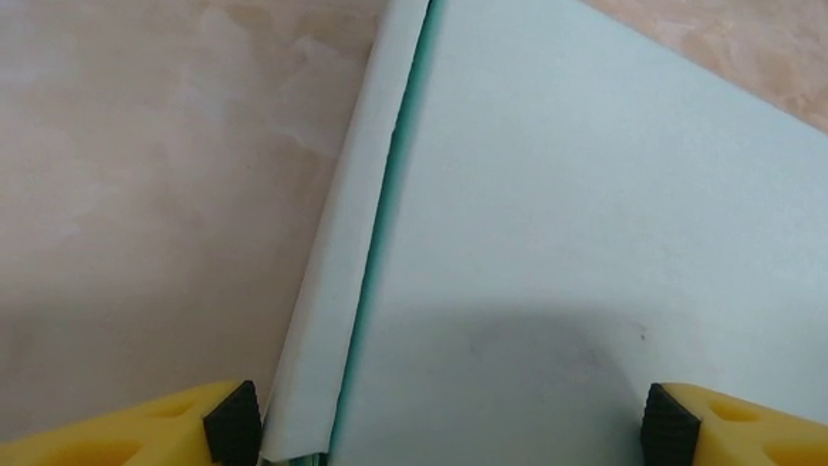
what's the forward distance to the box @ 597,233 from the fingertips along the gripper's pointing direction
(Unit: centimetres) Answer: about 1.9 cm
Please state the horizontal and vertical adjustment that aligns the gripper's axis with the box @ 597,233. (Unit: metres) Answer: right by 0.026 m and up by 0.024 m
